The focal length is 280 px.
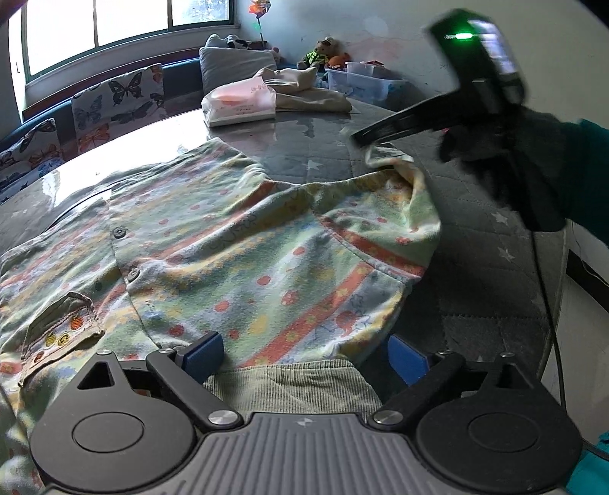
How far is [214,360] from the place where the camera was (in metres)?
0.13

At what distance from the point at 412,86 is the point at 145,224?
69.10 inches

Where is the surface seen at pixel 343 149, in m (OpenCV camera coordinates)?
(0.050, -0.162, 0.362)

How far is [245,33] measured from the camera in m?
1.98

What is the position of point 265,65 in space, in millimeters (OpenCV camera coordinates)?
(-302, -1473, 1659)

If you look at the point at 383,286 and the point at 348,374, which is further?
the point at 383,286

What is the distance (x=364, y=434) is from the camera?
5.4cm

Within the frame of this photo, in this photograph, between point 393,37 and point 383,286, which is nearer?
point 383,286

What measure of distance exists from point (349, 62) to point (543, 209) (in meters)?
1.64

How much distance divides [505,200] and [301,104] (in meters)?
0.43

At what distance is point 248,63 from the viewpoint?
158.5 cm

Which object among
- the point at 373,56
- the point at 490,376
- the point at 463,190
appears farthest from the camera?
the point at 373,56

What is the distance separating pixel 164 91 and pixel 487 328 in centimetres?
199.6

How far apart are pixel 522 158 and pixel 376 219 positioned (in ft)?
0.45

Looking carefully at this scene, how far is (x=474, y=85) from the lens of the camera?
129 mm

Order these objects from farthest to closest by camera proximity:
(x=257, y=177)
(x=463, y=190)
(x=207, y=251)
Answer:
(x=463, y=190)
(x=257, y=177)
(x=207, y=251)

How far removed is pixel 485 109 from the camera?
0.14m

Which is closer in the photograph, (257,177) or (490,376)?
(490,376)

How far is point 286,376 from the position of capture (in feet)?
0.45

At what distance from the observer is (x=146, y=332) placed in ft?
0.48

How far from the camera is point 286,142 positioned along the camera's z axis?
0.37 m

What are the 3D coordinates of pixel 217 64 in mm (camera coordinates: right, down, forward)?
(-600, -1372, 1475)

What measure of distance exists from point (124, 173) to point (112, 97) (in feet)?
4.86
